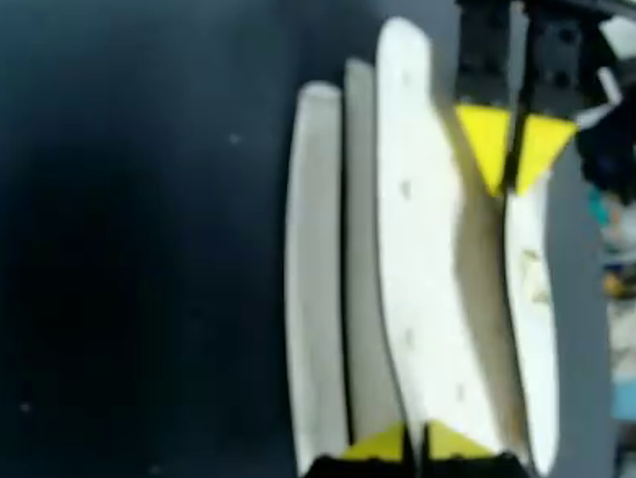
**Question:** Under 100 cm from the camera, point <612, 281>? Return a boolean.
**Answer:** False

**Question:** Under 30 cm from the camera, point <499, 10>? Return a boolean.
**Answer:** True

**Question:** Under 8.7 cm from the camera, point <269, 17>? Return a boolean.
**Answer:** False

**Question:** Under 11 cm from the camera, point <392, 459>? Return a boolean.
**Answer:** True

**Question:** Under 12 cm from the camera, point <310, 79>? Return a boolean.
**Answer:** False

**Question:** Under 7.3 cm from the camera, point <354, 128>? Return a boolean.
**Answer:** False

